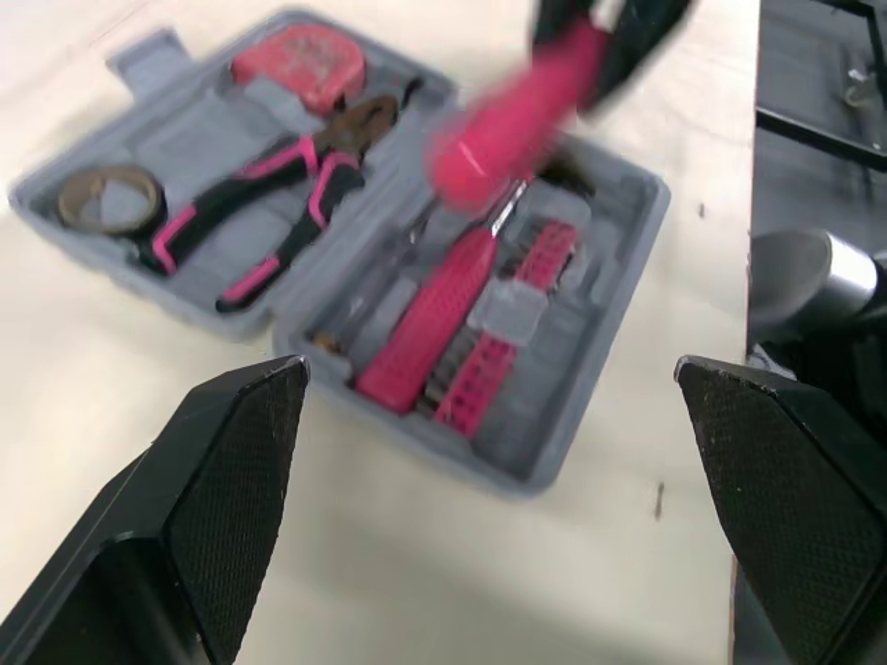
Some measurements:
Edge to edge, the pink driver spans 0.8 inches.
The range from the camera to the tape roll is 9.2 inches.
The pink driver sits 8.7 inches from the camera.
